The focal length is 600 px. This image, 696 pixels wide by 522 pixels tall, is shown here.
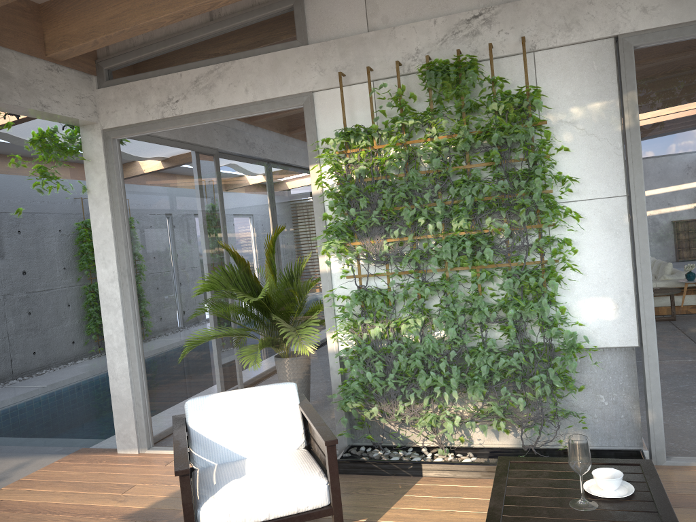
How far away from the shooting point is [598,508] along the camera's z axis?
2443mm

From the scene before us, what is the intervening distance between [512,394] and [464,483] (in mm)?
636

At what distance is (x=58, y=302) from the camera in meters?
9.81

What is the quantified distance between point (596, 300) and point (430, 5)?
2200mm

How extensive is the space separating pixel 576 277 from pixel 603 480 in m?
1.58

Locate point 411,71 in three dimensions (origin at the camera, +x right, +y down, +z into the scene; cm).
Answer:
(43, -127, 403)

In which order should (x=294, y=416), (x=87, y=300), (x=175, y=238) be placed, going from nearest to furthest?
(x=294, y=416) → (x=175, y=238) → (x=87, y=300)

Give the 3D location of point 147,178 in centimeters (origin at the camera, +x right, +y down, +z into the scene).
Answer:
(-160, -66, 480)

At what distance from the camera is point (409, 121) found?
152 inches

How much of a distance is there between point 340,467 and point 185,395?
1.49 meters

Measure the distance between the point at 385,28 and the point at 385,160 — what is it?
92 centimetres

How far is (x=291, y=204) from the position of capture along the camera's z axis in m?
4.43

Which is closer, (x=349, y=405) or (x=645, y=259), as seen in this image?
(x=645, y=259)

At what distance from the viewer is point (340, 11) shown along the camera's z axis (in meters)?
4.19

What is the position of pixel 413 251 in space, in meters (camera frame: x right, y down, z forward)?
(0.43, -0.06, 3.92)

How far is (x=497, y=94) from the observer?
154 inches

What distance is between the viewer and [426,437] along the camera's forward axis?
4.07 m

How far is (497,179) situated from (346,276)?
1195 mm

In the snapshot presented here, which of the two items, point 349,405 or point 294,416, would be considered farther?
point 349,405

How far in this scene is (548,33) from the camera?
375 centimetres

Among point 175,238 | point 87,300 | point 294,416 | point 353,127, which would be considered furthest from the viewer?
point 87,300

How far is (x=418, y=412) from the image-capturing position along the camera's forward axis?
13.3ft

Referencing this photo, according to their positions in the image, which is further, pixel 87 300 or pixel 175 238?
pixel 87 300
